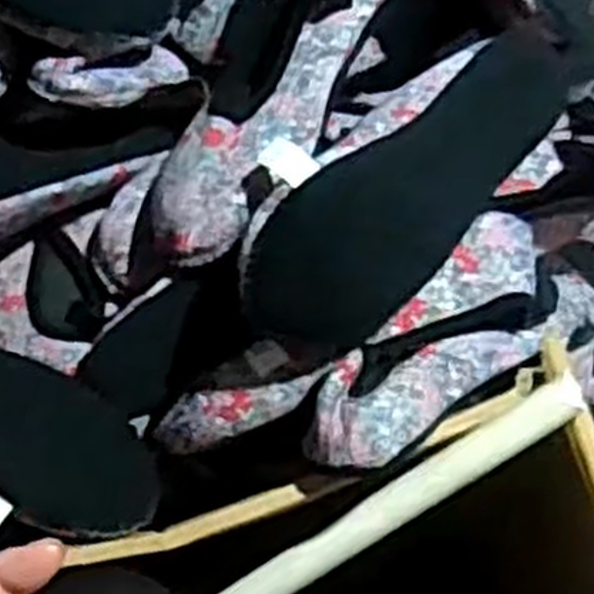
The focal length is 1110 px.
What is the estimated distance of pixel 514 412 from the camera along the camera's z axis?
66.2cm

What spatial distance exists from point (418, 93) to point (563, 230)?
0.514 feet

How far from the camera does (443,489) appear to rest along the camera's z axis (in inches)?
25.88

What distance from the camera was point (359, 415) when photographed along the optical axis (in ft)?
2.067

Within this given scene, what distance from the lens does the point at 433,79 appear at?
71.5 centimetres

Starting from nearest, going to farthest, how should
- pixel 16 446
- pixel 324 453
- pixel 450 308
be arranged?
pixel 324 453
pixel 450 308
pixel 16 446

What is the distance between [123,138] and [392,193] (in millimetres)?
211

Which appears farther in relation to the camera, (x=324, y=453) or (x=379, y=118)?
(x=379, y=118)

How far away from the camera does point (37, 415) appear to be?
2.601 feet

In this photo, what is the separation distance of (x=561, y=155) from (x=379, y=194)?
0.614 ft

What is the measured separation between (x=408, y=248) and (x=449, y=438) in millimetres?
116

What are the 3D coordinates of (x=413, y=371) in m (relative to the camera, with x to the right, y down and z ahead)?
(0.067, 0.043, 0.651)

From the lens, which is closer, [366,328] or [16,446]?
[366,328]

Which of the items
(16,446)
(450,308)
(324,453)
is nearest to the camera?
(324,453)

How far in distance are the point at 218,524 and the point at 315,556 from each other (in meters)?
0.074

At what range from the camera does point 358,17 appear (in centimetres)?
72.0

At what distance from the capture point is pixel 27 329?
69.8 cm

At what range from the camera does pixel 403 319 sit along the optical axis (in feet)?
2.231

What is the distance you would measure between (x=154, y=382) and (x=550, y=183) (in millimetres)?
299

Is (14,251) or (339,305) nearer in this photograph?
(339,305)

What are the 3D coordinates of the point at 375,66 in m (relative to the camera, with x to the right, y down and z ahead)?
(0.055, -0.165, 0.819)

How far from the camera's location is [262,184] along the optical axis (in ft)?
2.202

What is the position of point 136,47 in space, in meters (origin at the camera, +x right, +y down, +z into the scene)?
(-0.102, -0.158, 0.709)
